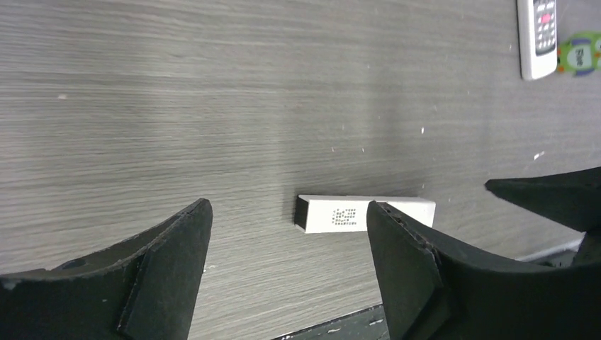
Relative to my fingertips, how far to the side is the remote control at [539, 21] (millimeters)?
294 millimetres to the right.
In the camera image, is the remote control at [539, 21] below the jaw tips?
No.
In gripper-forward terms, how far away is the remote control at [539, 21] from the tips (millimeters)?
Approx. 291 millimetres.
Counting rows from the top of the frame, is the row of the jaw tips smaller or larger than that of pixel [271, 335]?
Smaller.
